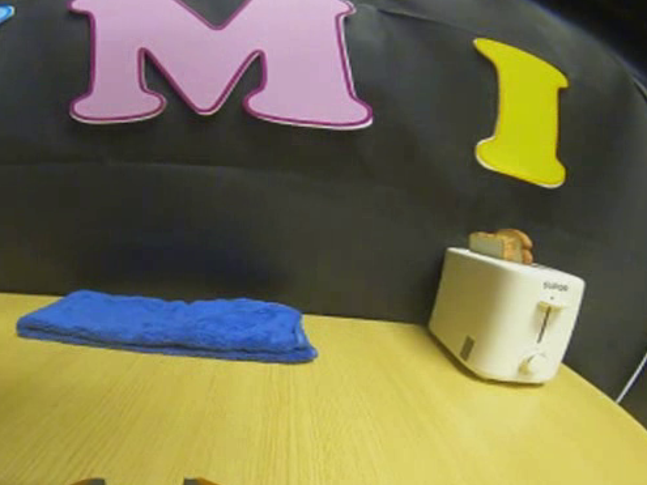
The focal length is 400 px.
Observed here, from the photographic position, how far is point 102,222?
0.484 meters

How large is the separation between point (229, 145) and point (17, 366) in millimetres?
387

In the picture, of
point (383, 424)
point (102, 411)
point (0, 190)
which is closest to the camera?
point (102, 411)

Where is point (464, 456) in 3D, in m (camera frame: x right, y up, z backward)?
(0.143, -0.174, -0.269)

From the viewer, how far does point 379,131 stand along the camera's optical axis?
51.7 cm

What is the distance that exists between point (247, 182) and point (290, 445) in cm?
37.0

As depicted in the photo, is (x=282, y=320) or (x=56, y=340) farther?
(x=282, y=320)

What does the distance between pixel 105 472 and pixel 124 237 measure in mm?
400

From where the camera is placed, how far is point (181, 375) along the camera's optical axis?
1.068ft

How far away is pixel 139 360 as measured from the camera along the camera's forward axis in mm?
342

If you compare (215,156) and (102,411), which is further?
(215,156)

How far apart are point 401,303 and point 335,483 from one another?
0.421 metres

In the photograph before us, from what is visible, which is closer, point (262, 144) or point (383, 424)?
point (383, 424)

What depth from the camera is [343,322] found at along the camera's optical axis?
582 millimetres

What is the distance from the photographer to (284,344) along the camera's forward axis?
410 mm

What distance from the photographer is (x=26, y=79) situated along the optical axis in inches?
15.19

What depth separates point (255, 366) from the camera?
38.3 centimetres

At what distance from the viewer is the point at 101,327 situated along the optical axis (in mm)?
371

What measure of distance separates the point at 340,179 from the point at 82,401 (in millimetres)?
431

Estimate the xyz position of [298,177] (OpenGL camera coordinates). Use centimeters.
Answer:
(-2.6, 9.8, -51.9)

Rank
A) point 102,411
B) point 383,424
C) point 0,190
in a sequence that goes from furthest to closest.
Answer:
point 0,190, point 383,424, point 102,411

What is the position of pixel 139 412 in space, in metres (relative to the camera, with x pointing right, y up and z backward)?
(-0.134, -0.144, -0.246)

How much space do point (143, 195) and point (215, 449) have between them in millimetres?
388
